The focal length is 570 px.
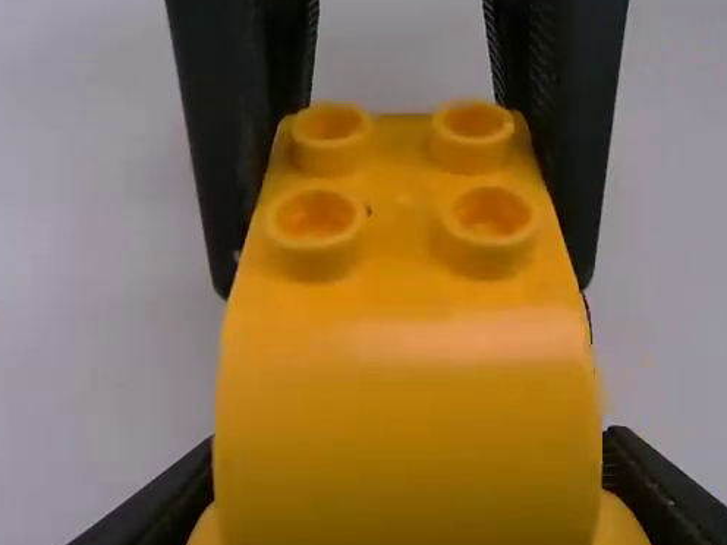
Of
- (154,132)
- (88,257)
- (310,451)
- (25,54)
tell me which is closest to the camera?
(310,451)

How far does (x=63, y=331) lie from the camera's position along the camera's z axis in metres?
0.129

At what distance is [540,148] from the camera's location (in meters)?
0.067

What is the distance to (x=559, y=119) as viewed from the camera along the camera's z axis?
62mm

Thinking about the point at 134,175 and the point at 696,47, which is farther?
the point at 696,47

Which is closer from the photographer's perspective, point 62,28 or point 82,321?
point 82,321

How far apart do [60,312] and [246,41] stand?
96 mm

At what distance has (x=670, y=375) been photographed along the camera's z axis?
0.117 metres

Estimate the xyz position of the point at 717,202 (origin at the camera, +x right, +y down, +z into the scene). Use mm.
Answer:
(100, -20, 152)

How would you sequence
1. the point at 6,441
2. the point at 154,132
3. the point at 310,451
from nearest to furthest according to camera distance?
1. the point at 310,451
2. the point at 6,441
3. the point at 154,132

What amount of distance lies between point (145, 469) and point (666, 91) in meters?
0.195

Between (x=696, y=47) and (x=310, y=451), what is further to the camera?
(x=696, y=47)

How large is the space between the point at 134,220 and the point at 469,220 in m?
0.116

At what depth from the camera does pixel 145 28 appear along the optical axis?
0.728 feet

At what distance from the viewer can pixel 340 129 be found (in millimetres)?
73

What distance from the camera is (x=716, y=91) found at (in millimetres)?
190

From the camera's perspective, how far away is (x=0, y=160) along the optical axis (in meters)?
0.169

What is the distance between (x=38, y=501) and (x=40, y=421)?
0.053 feet

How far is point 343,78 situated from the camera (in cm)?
19.6

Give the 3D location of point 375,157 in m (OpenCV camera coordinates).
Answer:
(0.002, -0.014, 0.070)

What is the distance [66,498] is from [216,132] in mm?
77

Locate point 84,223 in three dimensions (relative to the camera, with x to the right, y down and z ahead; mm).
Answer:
(-71, -13, 151)

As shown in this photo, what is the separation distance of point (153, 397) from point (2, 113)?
0.122 metres
